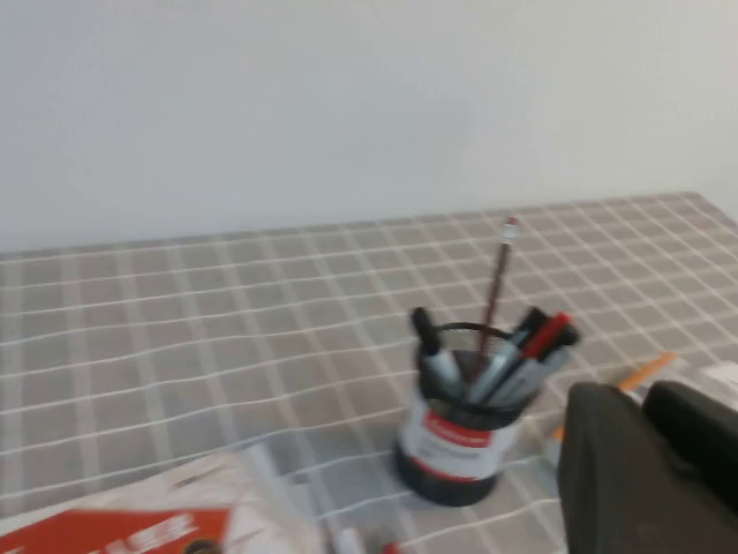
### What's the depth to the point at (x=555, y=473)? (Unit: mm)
544

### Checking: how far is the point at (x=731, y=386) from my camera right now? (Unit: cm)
64.1

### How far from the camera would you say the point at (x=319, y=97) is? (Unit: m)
0.721

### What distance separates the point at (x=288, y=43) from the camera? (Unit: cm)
67.4

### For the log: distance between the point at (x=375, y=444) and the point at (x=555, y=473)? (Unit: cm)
14.1

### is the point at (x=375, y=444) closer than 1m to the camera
yes

